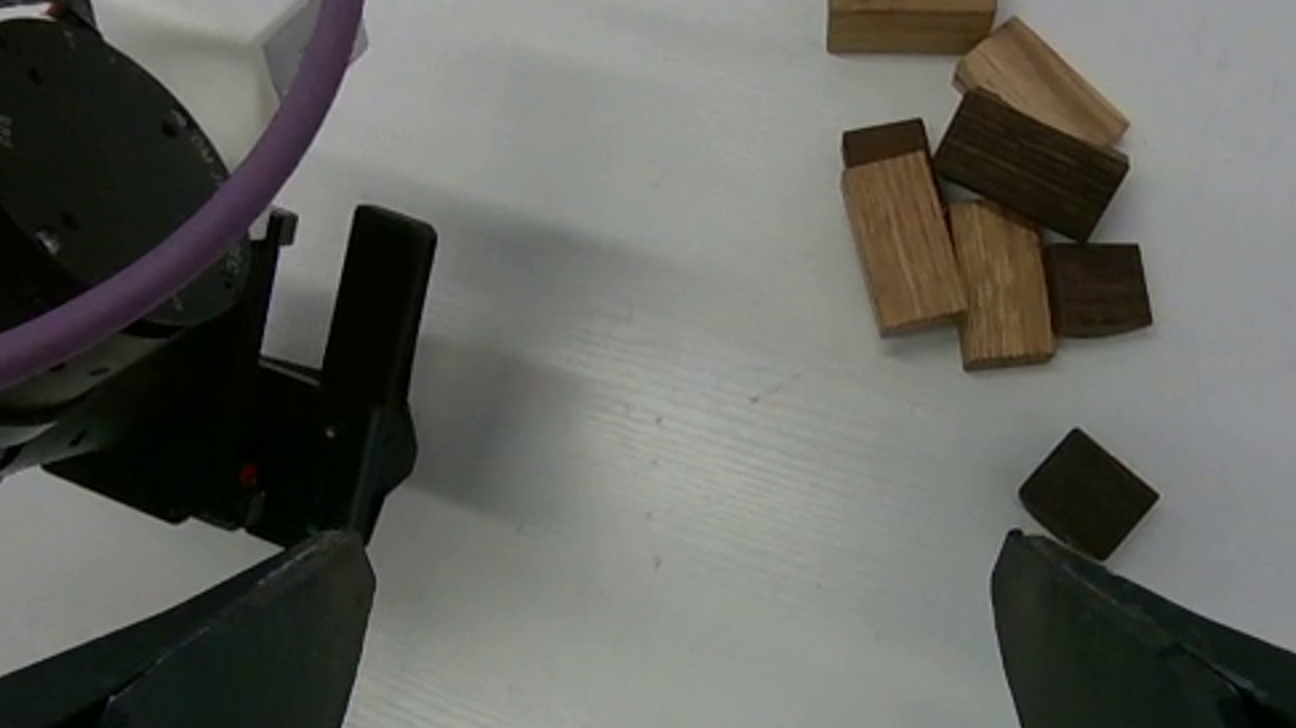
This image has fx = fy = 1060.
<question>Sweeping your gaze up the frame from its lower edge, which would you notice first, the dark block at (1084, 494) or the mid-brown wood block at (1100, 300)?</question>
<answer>the dark block</answer>
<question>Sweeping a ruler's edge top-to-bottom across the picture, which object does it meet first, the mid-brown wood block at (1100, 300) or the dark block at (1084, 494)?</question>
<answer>the mid-brown wood block</answer>
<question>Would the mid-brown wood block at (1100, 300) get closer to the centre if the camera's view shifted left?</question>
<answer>no</answer>
